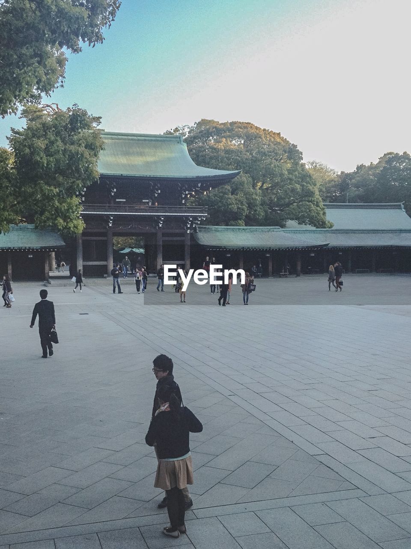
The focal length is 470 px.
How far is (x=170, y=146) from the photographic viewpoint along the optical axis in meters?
41.6

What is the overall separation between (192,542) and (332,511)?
4.58 feet

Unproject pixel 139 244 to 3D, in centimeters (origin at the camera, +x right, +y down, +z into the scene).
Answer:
(-825, -371, 5888)

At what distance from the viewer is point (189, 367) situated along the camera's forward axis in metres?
10.1

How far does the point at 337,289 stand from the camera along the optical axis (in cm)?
2862

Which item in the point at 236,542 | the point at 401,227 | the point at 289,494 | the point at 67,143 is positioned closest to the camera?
the point at 236,542

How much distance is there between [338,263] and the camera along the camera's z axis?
94.0 feet

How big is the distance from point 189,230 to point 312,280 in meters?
11.3

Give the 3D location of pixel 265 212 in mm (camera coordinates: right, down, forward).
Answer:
(5852, -6104, 46250)

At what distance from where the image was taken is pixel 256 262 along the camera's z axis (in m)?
42.7

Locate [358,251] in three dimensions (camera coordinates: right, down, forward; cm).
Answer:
(1483, -227, 4588)

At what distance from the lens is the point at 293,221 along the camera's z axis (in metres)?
50.6

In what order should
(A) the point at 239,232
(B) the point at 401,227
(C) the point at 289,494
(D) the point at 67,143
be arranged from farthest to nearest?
(B) the point at 401,227, (A) the point at 239,232, (D) the point at 67,143, (C) the point at 289,494

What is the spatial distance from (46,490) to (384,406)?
5.16 metres

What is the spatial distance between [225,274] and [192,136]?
33.8 m

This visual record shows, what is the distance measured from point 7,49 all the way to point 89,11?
1.87m

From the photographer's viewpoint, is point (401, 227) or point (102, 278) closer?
point (102, 278)

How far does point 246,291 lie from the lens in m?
21.6

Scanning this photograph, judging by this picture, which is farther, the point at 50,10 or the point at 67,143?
the point at 67,143

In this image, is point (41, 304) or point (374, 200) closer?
point (41, 304)

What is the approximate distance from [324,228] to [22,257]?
28.3 m

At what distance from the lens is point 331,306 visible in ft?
69.3

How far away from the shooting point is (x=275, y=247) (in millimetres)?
40469
